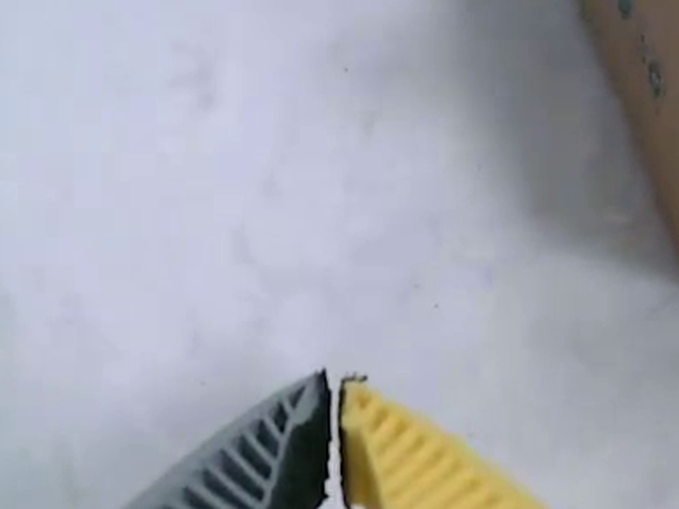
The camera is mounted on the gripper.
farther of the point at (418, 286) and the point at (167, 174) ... The point at (167, 174).
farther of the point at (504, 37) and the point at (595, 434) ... The point at (504, 37).
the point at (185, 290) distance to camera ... 21.7cm.
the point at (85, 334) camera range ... 21.7cm.
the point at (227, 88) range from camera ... 24.9cm.
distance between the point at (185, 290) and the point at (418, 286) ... 6.4cm.
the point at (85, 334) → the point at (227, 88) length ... 8.6cm.
